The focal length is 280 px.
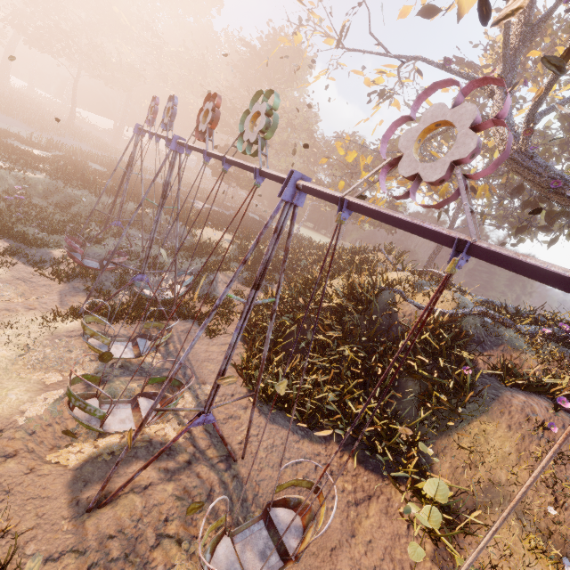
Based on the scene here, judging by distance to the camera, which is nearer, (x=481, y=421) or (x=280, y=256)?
(x=481, y=421)

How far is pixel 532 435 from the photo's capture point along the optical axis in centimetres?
768

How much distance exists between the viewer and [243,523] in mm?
5832

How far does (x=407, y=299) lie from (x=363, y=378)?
11.6 ft

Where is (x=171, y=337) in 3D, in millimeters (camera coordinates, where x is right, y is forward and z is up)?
(-4087, 10258, -1907)

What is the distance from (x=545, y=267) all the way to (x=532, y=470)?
8333 mm

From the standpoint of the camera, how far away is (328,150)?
52.5m

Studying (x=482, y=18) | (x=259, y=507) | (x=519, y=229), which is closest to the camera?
(x=482, y=18)

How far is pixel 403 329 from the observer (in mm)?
10273

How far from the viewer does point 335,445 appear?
8.30 m

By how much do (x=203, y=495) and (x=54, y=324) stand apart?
6442 millimetres

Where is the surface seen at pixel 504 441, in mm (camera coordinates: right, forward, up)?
(5991, 7777, -4265)

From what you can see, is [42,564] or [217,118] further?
[217,118]

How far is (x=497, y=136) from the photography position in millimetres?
11781

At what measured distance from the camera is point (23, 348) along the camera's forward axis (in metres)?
7.18

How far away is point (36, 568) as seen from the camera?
2.07 meters

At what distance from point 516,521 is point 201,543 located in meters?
7.28

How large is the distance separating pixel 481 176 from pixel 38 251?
49.4 feet

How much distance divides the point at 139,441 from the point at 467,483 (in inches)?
328

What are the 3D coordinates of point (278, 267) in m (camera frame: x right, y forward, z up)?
(-0.50, 21.50, 1.31)

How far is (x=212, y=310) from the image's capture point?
4.27 m

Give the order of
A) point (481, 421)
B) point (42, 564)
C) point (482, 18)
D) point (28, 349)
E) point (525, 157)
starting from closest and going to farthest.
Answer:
point (482, 18), point (42, 564), point (28, 349), point (481, 421), point (525, 157)

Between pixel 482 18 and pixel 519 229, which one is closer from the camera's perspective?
pixel 482 18
